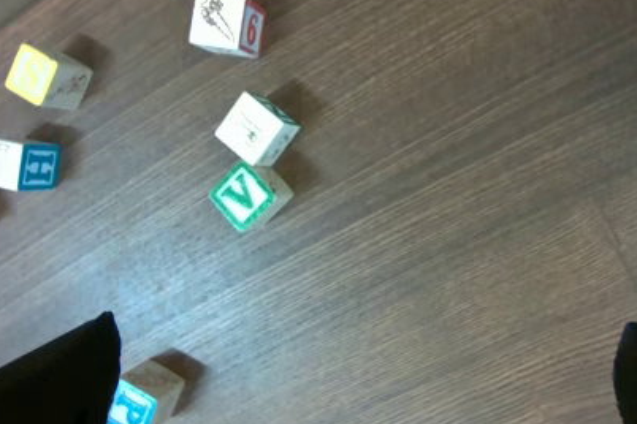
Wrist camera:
The side of the image the green-lettered cube at pixel (251, 193) must move toward to reach the yellow cube at pixel (49, 78) is the left.
Going from the yellow cube at pixel (49, 78) to the white cube at pixel (230, 16) in camera left/right, up/down and forward/back terms: 11 cm to the right, 3 cm up and 2 cm back.
In image terms, the vertical direction the green-lettered cube at pixel (251, 193) must move to reach the yellow cube at pixel (49, 78) is up.
